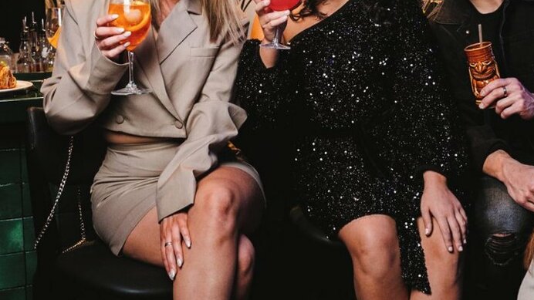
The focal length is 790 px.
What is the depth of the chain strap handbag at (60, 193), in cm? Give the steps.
Edge pixels: (74, 137), (36, 249)
True size ≈ 33.5 cm
Apparent size = √((74 − 36)² + (249 − 137)²) = 118 px
Distance from the camera = focal length × true size ÷ apparent size = 790 × 33.5 ÷ 118 = 224.3 cm
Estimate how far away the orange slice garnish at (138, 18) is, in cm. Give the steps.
Edge pixels: (137, 2), (137, 31)
True size ≈ 7.8 cm
Apparent size = 31 − 2 = 29 px
Distance from the camera = focal length × true size ÷ apparent size = 790 × 7.8 ÷ 29 = 212.5 cm
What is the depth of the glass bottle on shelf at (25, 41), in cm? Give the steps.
Edge pixels: (26, 16), (26, 73)
True size ≈ 26.4 cm
Apparent size = 73 − 16 = 57 px
Distance from the camera = focal length × true size ÷ apparent size = 790 × 26.4 ÷ 57 = 365.9 cm
